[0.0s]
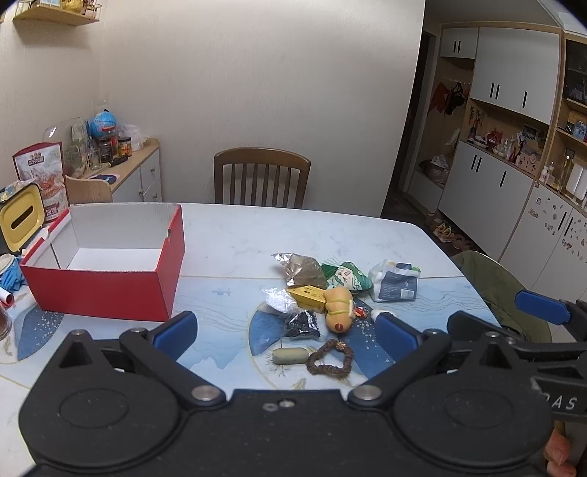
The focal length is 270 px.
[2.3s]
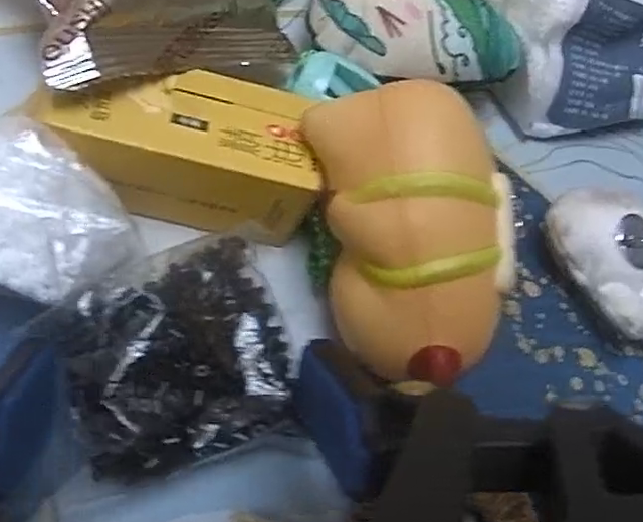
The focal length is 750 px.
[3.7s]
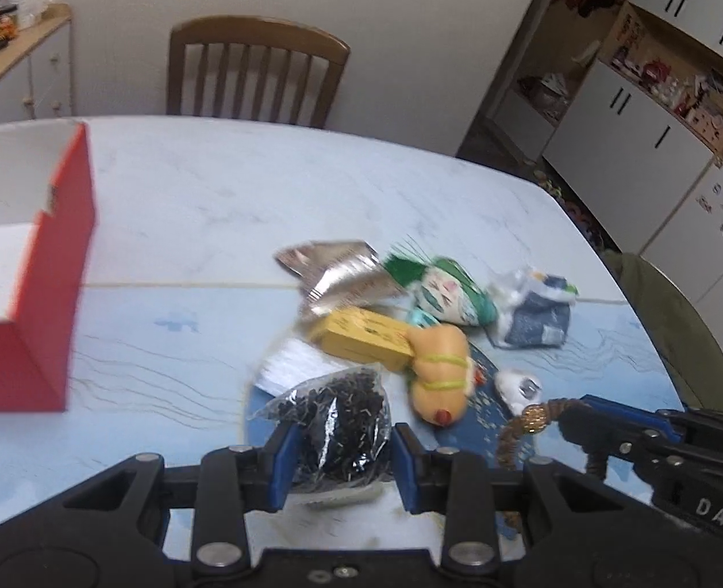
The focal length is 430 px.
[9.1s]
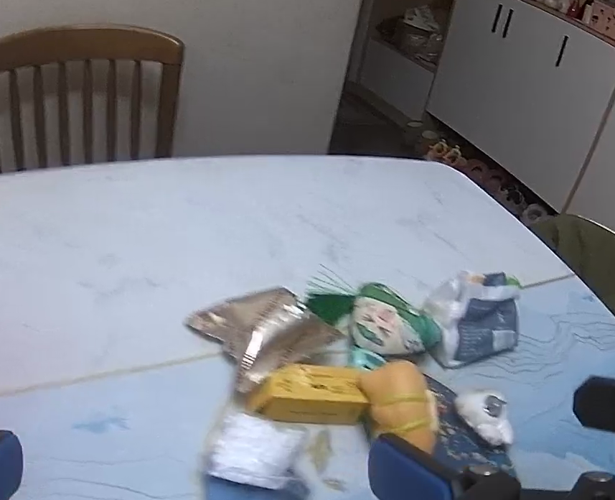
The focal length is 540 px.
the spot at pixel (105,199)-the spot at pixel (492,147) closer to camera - The spot at pixel (105,199)
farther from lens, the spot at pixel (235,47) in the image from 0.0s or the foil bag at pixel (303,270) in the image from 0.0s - The spot at pixel (235,47) in the image from 0.0s
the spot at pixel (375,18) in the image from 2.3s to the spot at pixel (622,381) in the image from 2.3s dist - 14.4 centimeters
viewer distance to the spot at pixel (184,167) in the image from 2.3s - 18.0 centimeters
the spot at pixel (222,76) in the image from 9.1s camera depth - 131.1 centimeters
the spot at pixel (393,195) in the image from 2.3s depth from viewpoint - 17.2 centimeters
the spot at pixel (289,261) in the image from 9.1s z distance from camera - 52.3 centimeters
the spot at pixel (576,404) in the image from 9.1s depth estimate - 17.8 centimeters
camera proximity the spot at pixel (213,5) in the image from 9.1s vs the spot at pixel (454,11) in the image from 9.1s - The spot at pixel (213,5) in the image from 9.1s
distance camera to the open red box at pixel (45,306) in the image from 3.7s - 21.4 centimeters
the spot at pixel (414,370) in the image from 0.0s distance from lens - 6.8 centimeters
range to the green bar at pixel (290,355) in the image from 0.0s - 36.9 centimeters
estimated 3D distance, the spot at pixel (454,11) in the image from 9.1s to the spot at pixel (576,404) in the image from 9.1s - 276.6 centimeters
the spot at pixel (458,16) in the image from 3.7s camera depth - 107.1 centimeters
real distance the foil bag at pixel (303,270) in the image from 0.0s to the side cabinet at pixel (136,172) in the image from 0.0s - 82.0 centimeters
